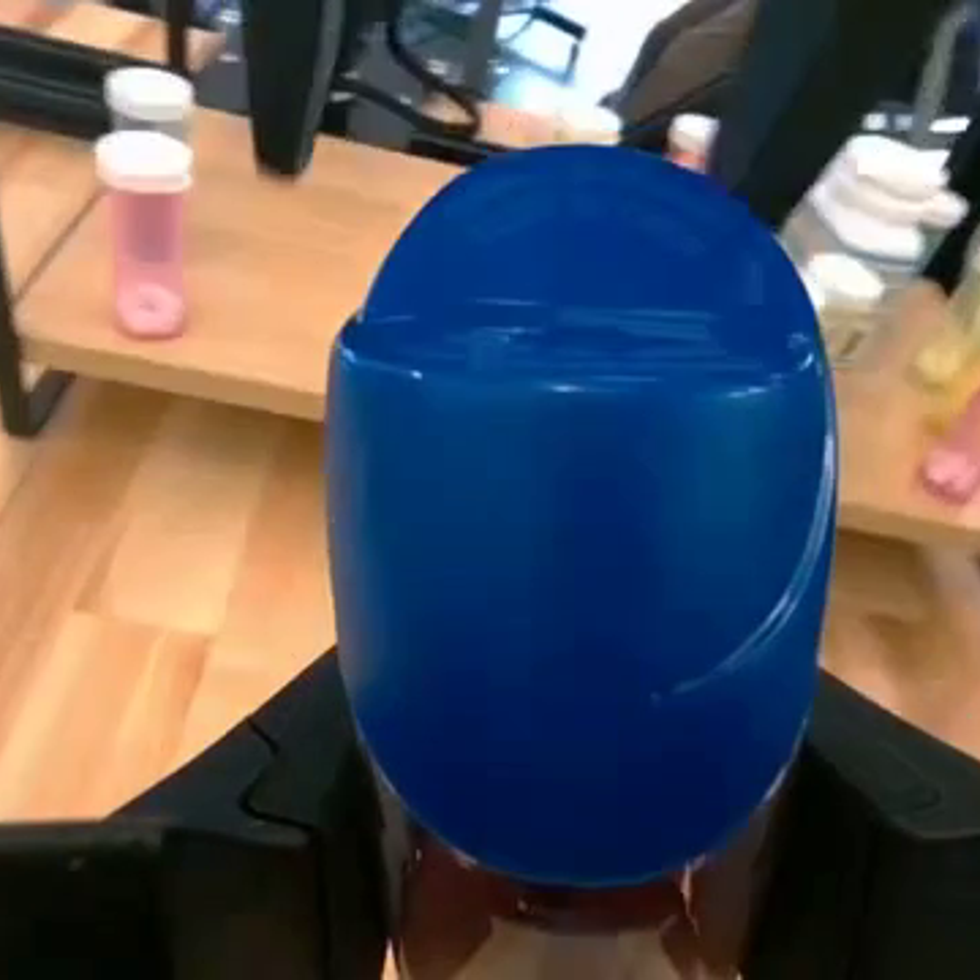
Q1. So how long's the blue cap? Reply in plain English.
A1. Maybe 60 millimeters.

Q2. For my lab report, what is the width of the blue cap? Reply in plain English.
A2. My estimate is 36 millimeters.

